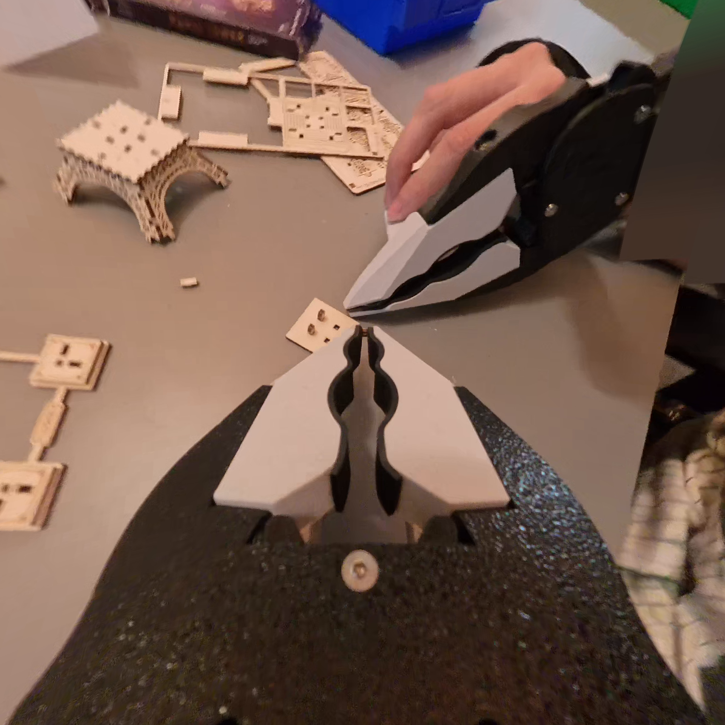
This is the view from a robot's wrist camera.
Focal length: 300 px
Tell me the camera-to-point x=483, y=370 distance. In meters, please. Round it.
0.19 m
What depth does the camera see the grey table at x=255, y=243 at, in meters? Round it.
0.20 m
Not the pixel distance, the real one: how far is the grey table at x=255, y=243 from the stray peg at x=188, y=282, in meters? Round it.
0.05 m
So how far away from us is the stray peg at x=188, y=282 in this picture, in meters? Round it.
0.17 m
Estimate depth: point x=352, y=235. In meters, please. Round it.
0.21 m
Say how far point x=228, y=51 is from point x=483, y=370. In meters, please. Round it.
0.35 m
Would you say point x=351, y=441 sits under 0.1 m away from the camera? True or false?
false
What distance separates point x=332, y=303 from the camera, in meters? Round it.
0.19 m
